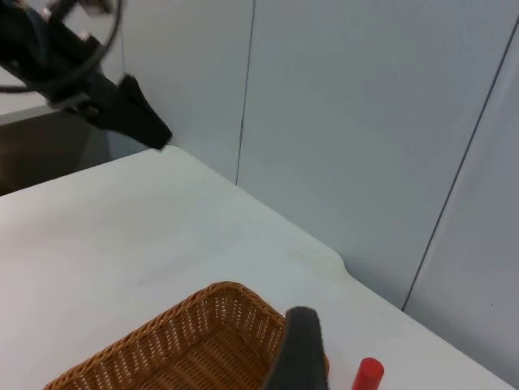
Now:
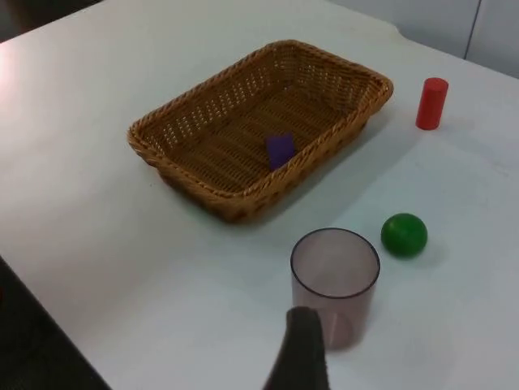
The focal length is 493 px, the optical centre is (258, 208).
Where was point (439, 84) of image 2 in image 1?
[375, 367]
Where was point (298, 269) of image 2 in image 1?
out of view
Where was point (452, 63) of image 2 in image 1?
[391, 316]
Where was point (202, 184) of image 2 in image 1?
out of view
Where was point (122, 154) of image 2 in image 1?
out of view
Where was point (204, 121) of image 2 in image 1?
[128, 372]
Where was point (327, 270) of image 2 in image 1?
out of view
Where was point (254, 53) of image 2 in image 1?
[194, 295]
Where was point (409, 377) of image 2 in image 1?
out of view
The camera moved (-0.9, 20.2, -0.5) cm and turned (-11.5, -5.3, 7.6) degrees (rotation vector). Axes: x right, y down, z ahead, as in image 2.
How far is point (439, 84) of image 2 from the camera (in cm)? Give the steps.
In image 1: (375, 367)
Lens distortion: small
With the camera's turn undone = (375, 367) rotated by (11.5, 5.3, -7.6) degrees = (432, 247)
Shift in y = 247 - 84 = 163 px
Pixels from centre = 247 - 208 = 39 px
Depth = (focal length * move down - pixels from centre * move ahead) / shift = (493 * 20.2 - 39 * (-0.5)) / 163 = (9958.6 - (-19.5)) / 163 = 9978.1 / 163 = 61.2 cm
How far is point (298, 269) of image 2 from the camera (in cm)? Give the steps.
In image 1: out of view, so can't triangulate
Depth by eye ≈ 40.8 cm
